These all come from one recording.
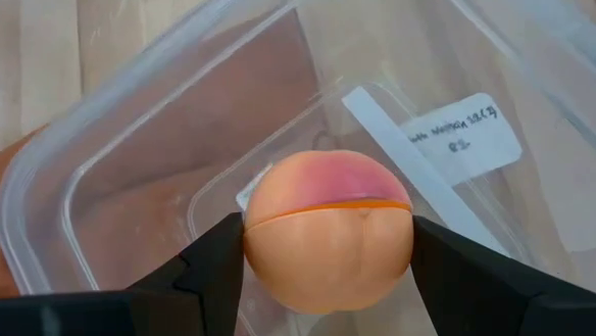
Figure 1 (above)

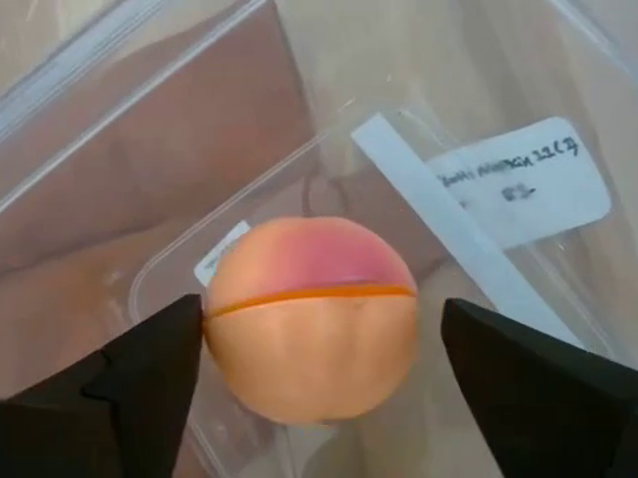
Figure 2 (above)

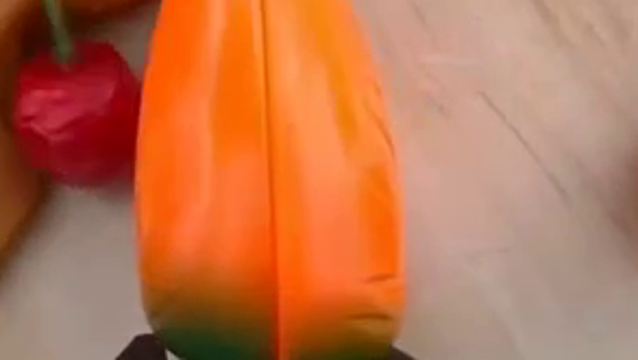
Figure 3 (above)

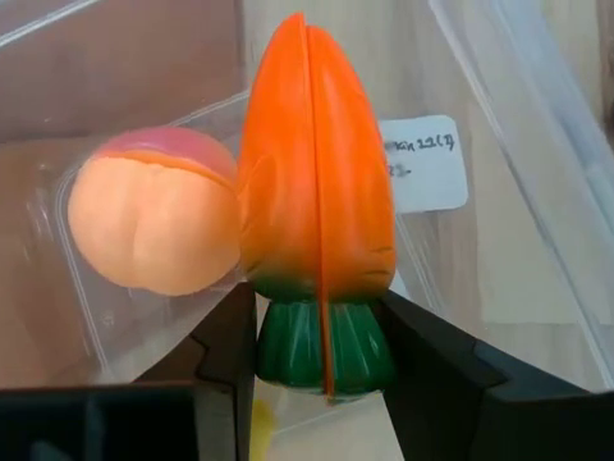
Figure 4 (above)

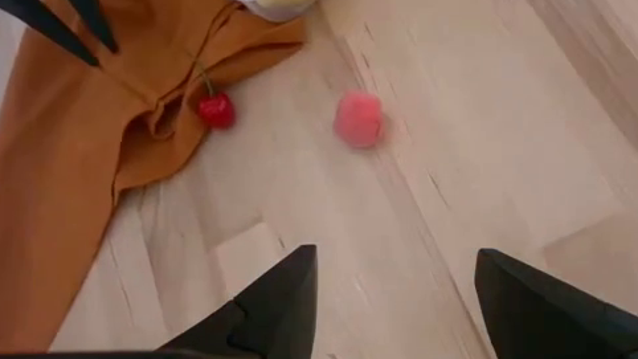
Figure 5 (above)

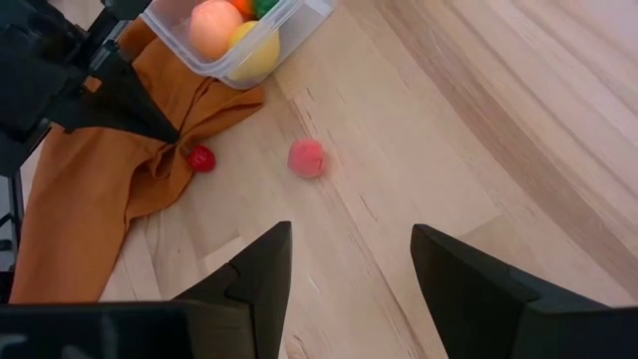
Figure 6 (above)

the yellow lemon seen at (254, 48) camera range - 25.5 centimeters.
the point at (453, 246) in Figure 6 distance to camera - 8.8 centimeters.
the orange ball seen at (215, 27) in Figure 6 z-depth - 29.2 centimeters.
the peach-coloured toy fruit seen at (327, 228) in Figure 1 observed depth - 8.3 centimeters.
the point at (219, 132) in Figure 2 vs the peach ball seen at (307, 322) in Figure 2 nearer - The peach ball seen at (307, 322) in Figure 2.
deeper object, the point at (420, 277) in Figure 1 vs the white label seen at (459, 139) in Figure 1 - The white label seen at (459, 139) in Figure 1.
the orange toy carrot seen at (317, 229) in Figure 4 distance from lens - 8.4 centimeters.
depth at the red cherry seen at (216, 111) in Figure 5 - 29.1 centimeters.
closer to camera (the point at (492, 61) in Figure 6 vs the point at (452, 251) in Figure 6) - The point at (452, 251) in Figure 6.
